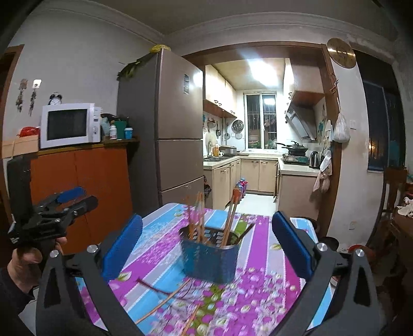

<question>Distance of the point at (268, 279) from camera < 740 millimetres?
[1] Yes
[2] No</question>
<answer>1</answer>
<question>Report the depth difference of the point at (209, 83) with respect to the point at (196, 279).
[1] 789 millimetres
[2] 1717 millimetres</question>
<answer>2</answer>
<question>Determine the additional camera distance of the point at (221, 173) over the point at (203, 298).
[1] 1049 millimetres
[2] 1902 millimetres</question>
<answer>2</answer>
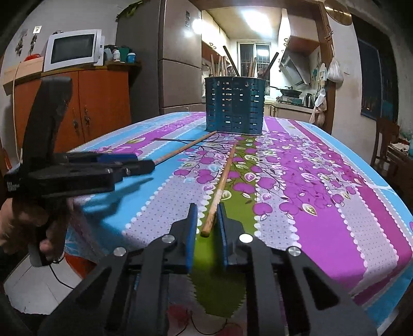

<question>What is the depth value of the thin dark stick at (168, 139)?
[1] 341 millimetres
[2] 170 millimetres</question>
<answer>1</answer>
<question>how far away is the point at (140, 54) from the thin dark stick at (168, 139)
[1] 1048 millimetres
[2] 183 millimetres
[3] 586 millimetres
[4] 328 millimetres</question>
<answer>1</answer>
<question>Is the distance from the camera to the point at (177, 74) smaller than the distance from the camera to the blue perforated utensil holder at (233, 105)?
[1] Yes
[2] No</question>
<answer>2</answer>
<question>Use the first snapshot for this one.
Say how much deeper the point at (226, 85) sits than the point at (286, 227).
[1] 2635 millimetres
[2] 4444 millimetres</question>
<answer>1</answer>
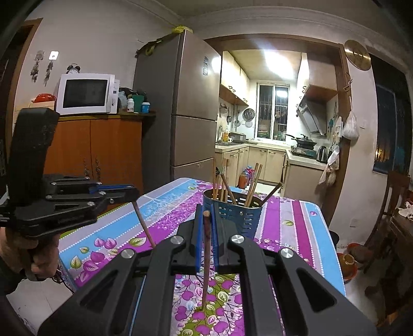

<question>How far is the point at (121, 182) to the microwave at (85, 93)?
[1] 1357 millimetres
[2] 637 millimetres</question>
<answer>2</answer>
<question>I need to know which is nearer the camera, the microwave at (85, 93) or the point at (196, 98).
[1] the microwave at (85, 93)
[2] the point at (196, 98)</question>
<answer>1</answer>
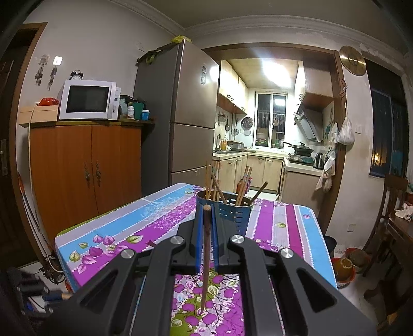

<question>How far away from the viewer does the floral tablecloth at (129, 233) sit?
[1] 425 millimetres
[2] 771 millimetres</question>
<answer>1</answer>
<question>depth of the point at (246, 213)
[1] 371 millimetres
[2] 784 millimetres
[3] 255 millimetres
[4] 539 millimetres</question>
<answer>1</answer>
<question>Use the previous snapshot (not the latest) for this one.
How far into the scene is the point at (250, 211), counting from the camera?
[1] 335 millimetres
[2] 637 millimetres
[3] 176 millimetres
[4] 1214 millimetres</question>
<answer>1</answer>
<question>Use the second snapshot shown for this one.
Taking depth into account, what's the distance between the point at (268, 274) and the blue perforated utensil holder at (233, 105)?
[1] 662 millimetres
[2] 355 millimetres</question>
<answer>2</answer>
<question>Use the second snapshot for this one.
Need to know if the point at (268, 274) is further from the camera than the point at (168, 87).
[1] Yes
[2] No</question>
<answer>2</answer>
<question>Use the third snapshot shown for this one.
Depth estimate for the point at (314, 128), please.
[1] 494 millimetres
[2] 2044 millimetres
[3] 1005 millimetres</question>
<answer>2</answer>
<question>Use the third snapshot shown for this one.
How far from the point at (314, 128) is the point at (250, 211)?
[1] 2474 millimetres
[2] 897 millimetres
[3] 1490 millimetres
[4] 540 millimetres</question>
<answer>1</answer>
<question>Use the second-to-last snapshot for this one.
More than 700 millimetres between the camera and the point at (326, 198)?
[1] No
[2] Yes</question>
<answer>2</answer>
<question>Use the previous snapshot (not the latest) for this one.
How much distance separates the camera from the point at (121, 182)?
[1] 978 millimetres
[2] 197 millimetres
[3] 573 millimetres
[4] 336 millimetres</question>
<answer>1</answer>
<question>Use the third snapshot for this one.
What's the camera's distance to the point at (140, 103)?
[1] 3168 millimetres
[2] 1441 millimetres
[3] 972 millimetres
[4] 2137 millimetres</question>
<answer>3</answer>
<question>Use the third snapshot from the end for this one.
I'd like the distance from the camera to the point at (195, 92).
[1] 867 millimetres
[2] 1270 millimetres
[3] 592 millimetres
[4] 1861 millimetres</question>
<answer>2</answer>
